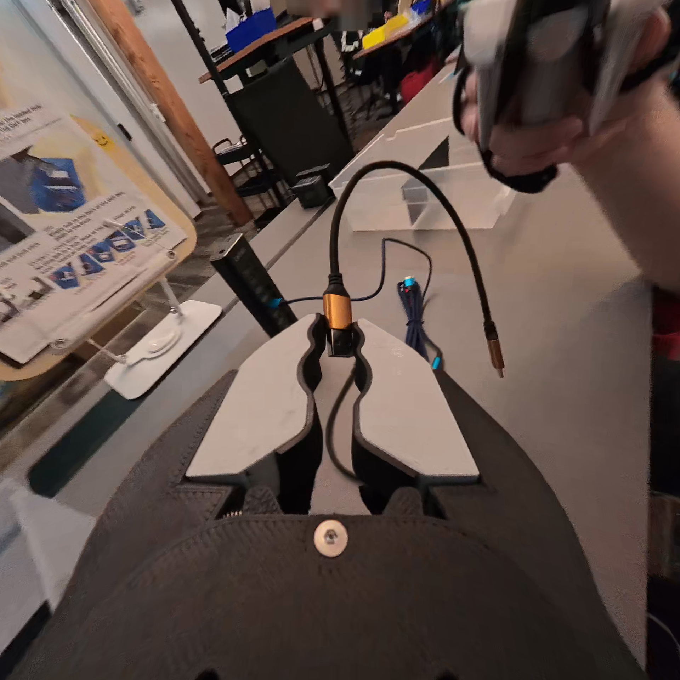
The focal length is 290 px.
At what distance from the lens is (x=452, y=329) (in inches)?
13.36

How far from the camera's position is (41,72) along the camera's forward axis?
2.688 m

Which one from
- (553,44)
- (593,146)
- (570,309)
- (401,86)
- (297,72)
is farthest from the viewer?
(401,86)

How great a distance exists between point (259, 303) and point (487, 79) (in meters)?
0.282

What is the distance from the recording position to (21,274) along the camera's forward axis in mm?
363

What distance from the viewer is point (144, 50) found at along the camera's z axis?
217.2 cm

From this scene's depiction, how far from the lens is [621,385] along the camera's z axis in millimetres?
240

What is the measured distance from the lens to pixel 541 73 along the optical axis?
0.150m

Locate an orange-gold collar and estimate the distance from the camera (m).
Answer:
(337, 311), 0.130 m

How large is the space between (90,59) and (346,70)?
2842 millimetres

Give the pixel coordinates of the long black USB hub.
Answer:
(254,290)

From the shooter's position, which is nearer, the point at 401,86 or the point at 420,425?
the point at 420,425

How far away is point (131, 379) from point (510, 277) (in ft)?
2.053

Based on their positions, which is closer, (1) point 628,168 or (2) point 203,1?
(1) point 628,168

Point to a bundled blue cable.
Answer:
[415,316]

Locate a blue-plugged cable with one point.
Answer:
(275, 303)

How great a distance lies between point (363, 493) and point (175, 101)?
10.915 ft

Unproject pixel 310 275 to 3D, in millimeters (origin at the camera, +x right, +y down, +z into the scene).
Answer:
(-55, -121, 535)

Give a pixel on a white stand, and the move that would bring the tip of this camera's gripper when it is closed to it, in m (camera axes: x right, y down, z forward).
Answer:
(181, 361), offset (-0.278, 0.048, 0.359)

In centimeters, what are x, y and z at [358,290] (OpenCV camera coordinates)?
(2.9, -7.9, 45.4)

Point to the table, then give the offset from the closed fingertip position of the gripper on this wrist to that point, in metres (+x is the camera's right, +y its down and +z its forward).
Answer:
(533, 312), offset (0.215, -0.021, 0.171)

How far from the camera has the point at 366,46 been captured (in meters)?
3.400

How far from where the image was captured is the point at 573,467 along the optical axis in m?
0.216
